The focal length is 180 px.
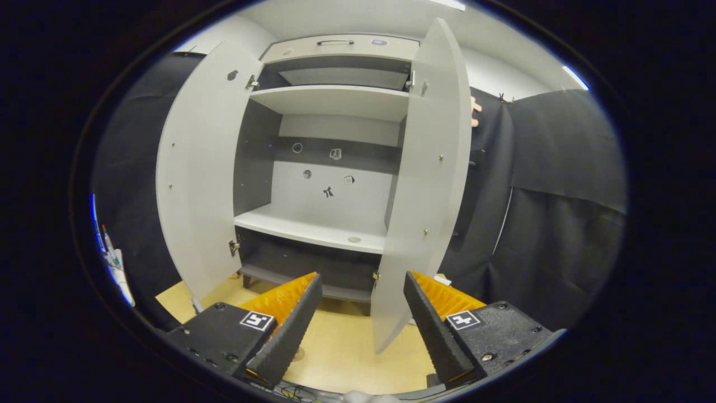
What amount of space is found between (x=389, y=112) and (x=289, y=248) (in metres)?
0.73

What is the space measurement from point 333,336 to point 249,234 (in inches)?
20.04

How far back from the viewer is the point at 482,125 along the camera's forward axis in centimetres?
78.5

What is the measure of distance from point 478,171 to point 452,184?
948 mm

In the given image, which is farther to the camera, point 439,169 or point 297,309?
point 439,169

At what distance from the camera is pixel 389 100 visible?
407 millimetres

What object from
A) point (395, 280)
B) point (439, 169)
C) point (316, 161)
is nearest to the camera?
point (439, 169)

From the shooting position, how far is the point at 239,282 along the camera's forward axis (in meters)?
0.61

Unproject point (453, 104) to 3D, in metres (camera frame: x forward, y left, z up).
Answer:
(0.150, -0.107, 0.128)

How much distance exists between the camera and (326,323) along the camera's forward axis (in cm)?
47.8

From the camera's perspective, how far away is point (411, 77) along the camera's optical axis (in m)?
0.33

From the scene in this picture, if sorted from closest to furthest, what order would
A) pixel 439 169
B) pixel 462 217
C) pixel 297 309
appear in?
pixel 297 309 → pixel 439 169 → pixel 462 217

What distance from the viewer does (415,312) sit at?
0.10 meters

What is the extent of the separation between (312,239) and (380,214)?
311mm

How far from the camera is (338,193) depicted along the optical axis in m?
0.69

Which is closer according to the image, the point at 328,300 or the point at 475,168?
the point at 328,300

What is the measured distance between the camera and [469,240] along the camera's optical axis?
0.97 m

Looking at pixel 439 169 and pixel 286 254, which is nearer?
pixel 439 169

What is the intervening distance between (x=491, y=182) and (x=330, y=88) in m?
1.03

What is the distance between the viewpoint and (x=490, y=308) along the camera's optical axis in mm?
62

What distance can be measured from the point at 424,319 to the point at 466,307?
0.090 feet

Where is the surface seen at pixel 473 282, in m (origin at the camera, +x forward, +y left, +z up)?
(1.026, -0.864, -0.658)

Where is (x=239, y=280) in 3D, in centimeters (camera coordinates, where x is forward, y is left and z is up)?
(62.3, 55.5, -39.3)
